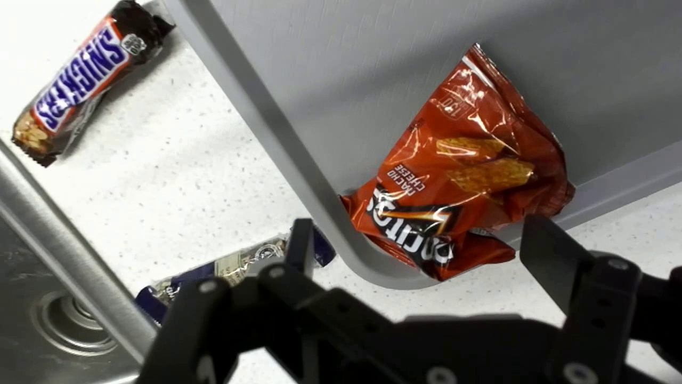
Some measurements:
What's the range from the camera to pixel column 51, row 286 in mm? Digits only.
329
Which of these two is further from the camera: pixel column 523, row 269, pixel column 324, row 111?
pixel column 523, row 269
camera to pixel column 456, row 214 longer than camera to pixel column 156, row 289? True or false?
false
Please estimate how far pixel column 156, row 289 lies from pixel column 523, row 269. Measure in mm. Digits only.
307
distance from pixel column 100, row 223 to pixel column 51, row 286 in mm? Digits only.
86
